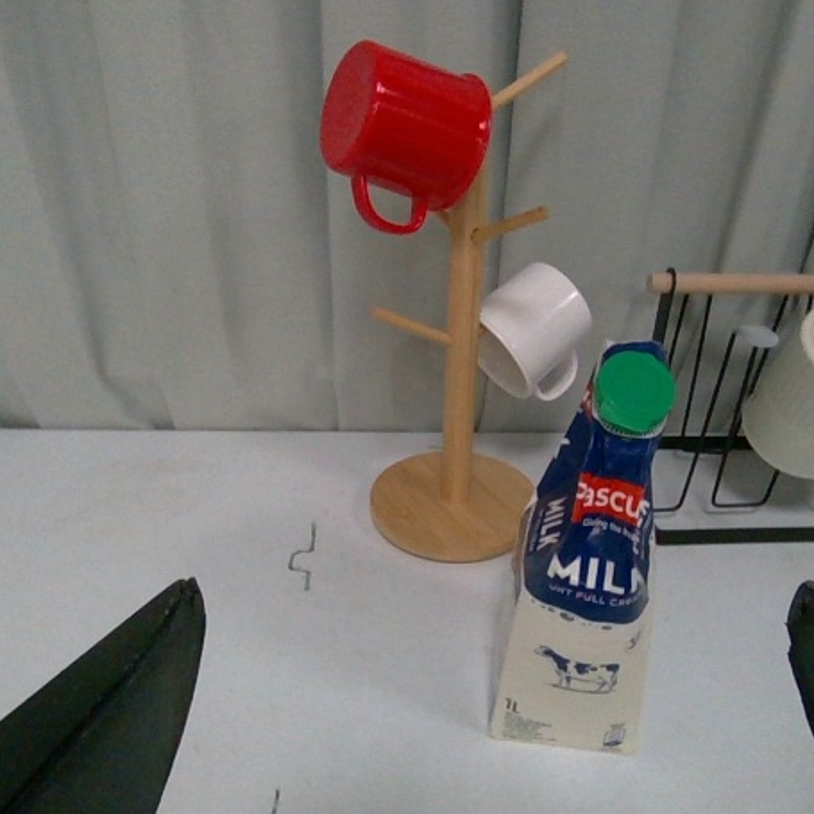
Exceeds 6 cm in width: the green cap? Return JSON. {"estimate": false}
Exceeds 6 cm in width: the cup at x=405, y=126? Return JSON. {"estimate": true}
distance from camera to the green cap in cm? Return JSON. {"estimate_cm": 26.8}
